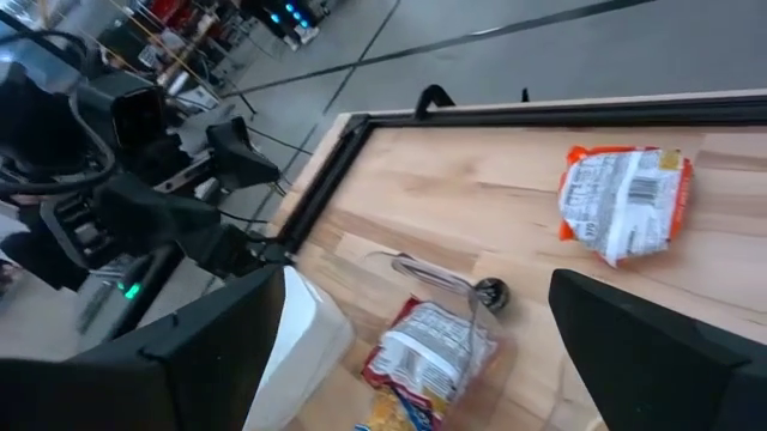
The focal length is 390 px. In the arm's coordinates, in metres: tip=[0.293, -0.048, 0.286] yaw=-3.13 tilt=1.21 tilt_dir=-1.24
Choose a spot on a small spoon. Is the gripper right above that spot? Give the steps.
Small spoon: pixel (446, 279)
Where the gripper would land: below the picture
Offset right in the picture: about -0.150 m
Offset up in the picture: about 0.210 m
Picture right, in the arm's axes = (cos(yaw), sin(yaw)) = (cos(-3.13), sin(-3.13)) = (-1.000, -0.012)
Picture up, in the arm's axes = (-sin(yaw), cos(yaw)) = (0.012, -1.000)
Move = offset right * picture right + offset up * picture up = -0.150 * (-1.000, -0.012) + 0.210 * (0.012, -1.000) = (0.153, -0.208) m
Target = tip + move = (0.293, -0.048) + (0.153, -0.208) = (0.446, -0.256) m
Length of the move = sqrt(0.153^2 + (-0.208)^2) = 0.258 m
Lined up (within 0.02 m)? 0.258 >= 0.02, so no
